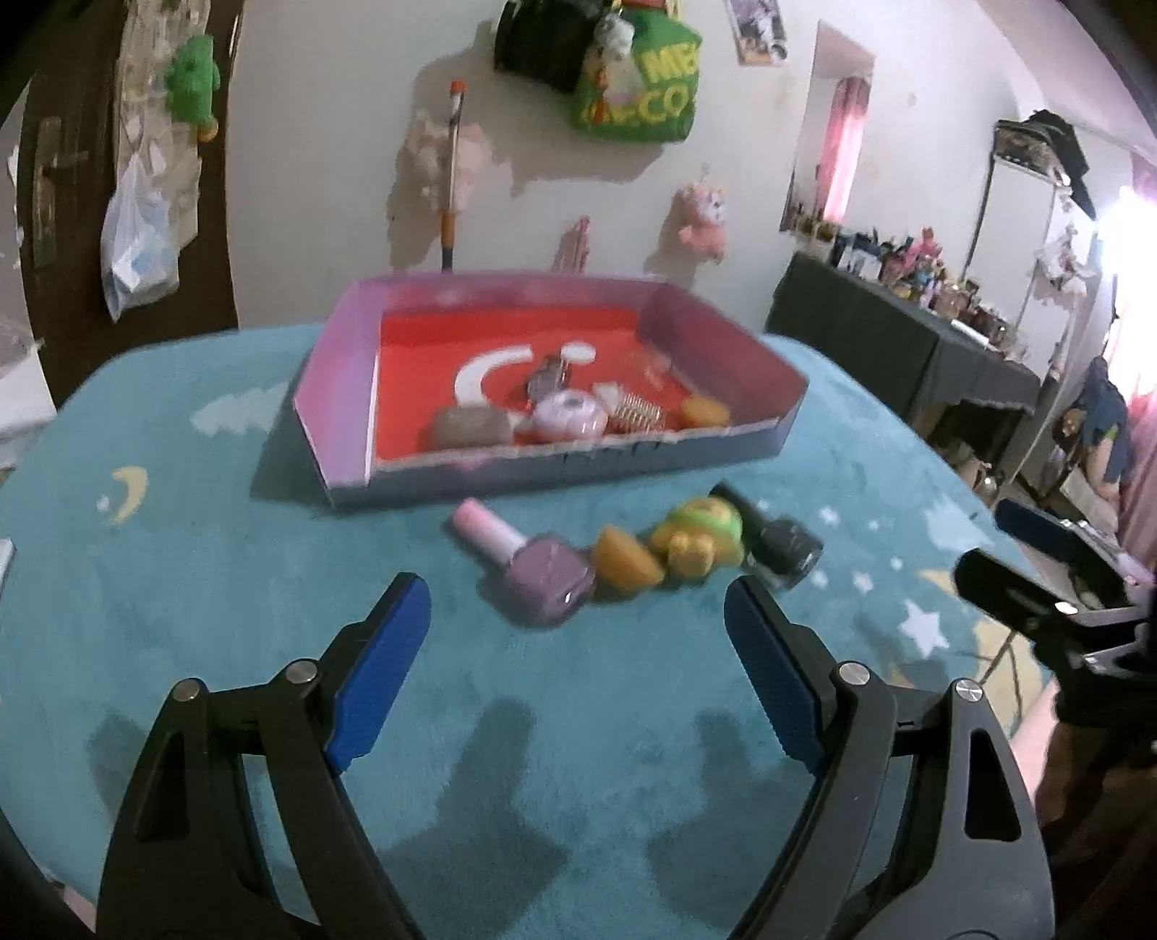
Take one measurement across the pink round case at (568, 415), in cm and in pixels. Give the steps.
Physical span ≈ 5.1 cm
Edge pixels: (530, 417), (607, 413)
Apparent span = √((607 - 530)² + (417 - 413)²) = 77 px
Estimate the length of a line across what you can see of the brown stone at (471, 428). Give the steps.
Physical span ≈ 5.0 cm
Edge pixels: (431, 428), (513, 428)
Apparent span = 513 - 431 = 82 px
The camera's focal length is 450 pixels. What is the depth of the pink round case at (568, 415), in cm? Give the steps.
Distance from the camera = focal length · physical span / apparent span = 450 · 5.1 / 77 = 29.8 cm
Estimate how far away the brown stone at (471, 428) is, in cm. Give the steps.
Distance from the camera = focal length · physical span / apparent span = 450 · 5.0 / 82 = 27.4 cm
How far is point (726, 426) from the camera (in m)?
0.32
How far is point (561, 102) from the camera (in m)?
0.91
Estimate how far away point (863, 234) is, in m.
1.26
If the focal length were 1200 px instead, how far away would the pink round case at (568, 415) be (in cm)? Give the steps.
Distance from the camera = focal length · physical span / apparent span = 1200 · 5.1 / 77 = 79.5 cm
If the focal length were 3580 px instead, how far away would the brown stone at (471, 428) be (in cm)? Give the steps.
Distance from the camera = focal length · physical span / apparent span = 3580 · 5.0 / 82 = 218.3 cm
